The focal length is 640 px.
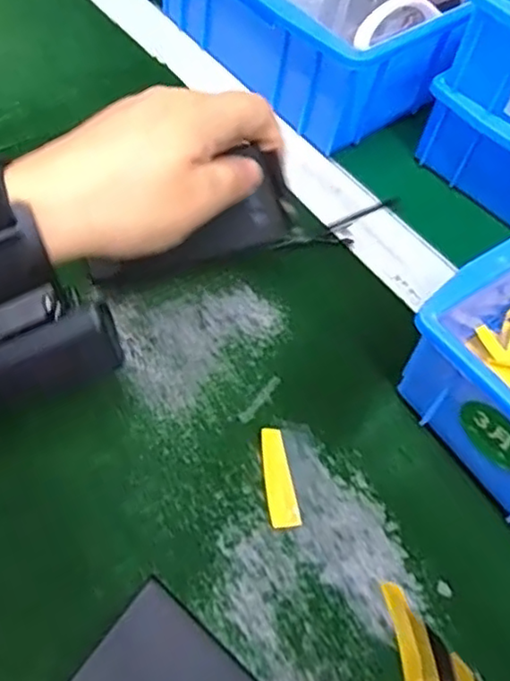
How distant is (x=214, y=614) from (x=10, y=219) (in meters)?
0.166

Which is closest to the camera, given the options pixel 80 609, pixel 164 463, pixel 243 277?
pixel 80 609

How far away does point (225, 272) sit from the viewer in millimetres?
346

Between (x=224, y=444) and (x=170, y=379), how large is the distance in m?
0.039

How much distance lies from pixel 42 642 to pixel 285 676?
8.8 centimetres

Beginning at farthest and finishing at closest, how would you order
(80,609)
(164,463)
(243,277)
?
(243,277) → (164,463) → (80,609)

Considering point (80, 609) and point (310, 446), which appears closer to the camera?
point (80, 609)

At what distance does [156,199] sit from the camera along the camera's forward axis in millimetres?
225

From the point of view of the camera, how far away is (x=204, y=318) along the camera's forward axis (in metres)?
0.330

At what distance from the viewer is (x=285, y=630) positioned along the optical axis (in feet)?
0.893

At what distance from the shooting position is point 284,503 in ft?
0.958

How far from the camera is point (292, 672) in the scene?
26.6 centimetres

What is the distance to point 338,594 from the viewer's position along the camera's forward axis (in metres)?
0.281

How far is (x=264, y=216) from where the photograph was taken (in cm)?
29.6

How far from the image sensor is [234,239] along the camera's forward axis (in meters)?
0.301

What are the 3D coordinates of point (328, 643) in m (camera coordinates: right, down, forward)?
(0.025, 0.107, 0.272)

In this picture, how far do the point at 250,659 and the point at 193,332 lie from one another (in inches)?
5.26

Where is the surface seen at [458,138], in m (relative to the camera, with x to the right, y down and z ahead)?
(0.119, -0.119, 0.376)

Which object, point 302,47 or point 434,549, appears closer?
point 434,549

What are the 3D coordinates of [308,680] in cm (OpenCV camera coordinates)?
(1.6, 11.6, 26.6)

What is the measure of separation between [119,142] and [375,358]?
0.563 feet

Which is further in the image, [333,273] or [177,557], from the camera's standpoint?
[333,273]

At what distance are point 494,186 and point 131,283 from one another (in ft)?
0.732
